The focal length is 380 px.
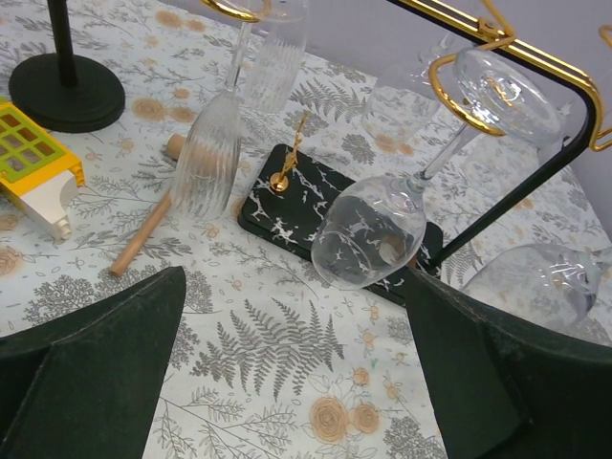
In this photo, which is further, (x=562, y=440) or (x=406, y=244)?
(x=406, y=244)

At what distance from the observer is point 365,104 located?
0.65 m

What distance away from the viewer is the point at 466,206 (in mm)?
607

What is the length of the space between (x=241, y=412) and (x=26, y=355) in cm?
30.0

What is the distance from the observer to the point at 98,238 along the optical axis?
0.36 meters

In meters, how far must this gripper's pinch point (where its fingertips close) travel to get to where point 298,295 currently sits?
0.27

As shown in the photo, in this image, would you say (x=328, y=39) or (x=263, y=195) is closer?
(x=263, y=195)

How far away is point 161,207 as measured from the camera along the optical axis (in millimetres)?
389

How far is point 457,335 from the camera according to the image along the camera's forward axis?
0.10 m

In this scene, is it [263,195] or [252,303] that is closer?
[252,303]

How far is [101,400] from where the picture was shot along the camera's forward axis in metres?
0.09

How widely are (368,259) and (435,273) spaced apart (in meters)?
0.22

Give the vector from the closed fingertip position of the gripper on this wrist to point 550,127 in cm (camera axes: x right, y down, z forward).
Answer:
(13.6, -7.4, 4.8)

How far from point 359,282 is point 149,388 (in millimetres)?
230

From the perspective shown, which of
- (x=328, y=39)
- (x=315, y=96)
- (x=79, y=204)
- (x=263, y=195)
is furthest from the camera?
(x=328, y=39)

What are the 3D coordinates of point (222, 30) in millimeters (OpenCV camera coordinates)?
(-124, -331, 607)

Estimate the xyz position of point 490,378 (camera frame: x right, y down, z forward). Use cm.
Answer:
(4.4, 3.3, 8.5)

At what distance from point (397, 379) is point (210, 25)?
0.59 meters

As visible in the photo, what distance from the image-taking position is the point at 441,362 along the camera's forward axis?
11.3 centimetres

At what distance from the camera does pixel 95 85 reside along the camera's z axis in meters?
0.43

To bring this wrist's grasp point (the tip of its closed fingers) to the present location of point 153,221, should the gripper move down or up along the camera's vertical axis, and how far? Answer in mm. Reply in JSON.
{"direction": "up", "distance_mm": 30}

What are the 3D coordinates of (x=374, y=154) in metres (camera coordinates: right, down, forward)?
(0.119, -0.123, 0.587)

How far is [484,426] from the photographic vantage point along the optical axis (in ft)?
0.29

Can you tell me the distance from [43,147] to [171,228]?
139 millimetres

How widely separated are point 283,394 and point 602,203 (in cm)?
82.9

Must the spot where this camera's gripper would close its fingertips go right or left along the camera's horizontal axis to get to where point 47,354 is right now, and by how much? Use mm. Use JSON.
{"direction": "left", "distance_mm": 45}

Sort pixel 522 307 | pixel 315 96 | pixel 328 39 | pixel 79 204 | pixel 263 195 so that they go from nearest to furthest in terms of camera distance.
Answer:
1. pixel 522 307
2. pixel 79 204
3. pixel 263 195
4. pixel 315 96
5. pixel 328 39
